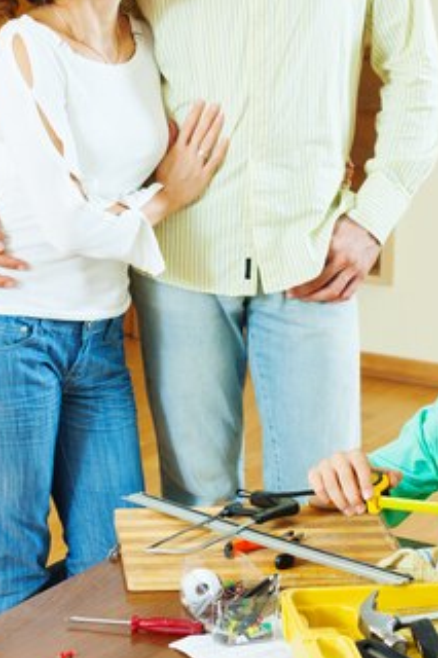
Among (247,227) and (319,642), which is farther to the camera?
(247,227)

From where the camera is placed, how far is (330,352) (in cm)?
238

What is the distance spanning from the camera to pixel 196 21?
231 centimetres

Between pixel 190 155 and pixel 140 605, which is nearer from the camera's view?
pixel 140 605

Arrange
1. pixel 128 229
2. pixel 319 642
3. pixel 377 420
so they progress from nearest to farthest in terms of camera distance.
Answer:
pixel 319 642 < pixel 128 229 < pixel 377 420

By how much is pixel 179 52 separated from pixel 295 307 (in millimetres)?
395

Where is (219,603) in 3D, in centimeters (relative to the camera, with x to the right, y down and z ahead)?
(0, 26, 160)

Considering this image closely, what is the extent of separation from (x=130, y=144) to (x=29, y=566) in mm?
603

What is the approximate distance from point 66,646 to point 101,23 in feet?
3.31

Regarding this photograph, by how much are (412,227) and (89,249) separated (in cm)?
264

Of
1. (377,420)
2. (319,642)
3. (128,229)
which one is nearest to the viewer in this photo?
(319,642)

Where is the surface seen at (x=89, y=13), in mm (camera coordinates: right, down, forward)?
(-177, -430, 2259)

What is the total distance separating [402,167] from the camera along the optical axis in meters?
2.43

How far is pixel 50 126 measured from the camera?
2181mm

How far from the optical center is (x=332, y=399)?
2407 mm

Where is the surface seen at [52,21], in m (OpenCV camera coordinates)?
(-0.23, -0.42, 2.28)

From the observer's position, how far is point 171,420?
240 centimetres

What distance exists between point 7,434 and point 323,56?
0.68 metres

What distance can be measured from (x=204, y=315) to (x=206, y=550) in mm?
664

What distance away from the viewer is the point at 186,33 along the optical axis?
7.60 feet

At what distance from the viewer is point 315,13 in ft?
7.54

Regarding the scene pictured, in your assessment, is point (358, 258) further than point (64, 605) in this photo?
Yes

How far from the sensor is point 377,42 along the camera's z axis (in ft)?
7.99
